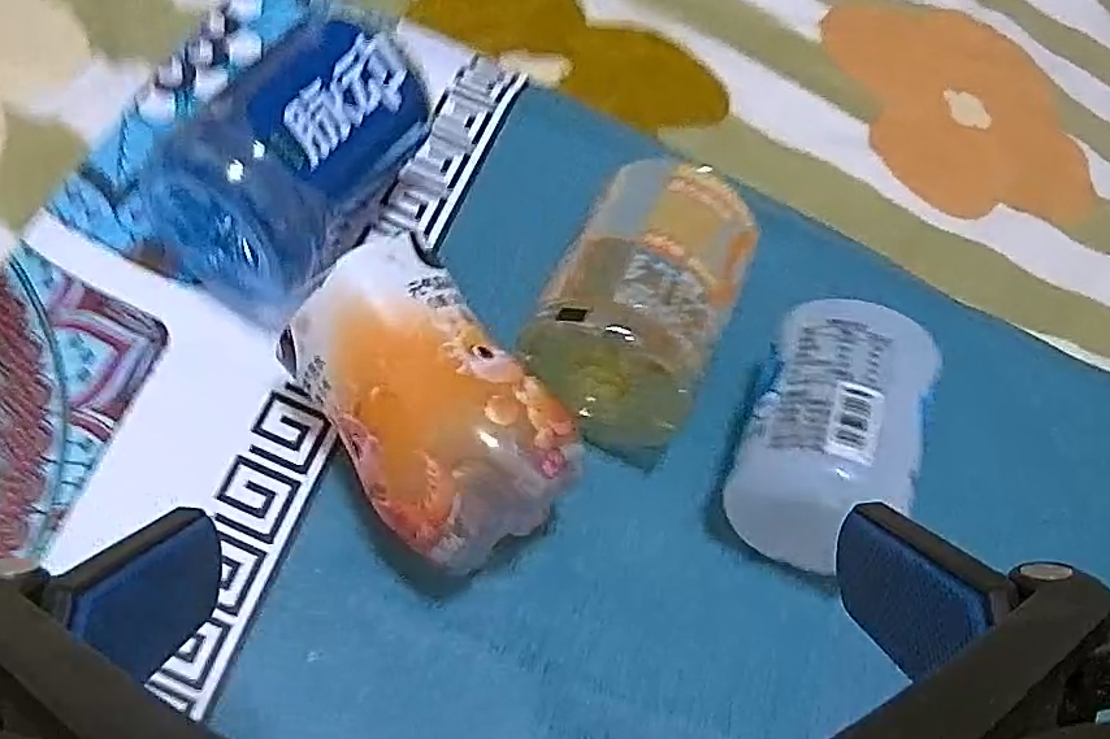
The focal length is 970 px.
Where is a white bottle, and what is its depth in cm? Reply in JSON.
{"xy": [835, 435], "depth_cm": 27.4}
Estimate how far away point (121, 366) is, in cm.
28.6
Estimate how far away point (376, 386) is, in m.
0.253
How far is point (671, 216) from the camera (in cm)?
30.2
